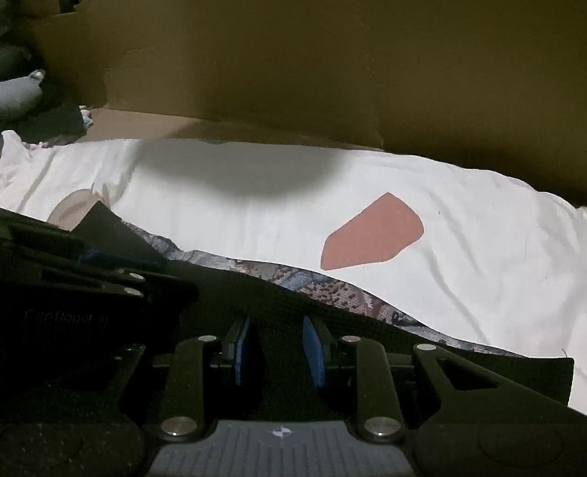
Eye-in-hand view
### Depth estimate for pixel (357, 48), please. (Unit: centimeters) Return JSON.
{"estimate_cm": 25.9}

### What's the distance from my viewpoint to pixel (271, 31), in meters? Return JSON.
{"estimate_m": 0.291}

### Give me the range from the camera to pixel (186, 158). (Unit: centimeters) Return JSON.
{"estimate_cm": 32.1}

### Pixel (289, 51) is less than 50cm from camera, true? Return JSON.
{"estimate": true}

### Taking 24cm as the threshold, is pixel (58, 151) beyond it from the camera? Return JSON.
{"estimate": true}

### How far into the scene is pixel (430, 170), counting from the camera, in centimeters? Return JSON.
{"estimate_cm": 25.5}

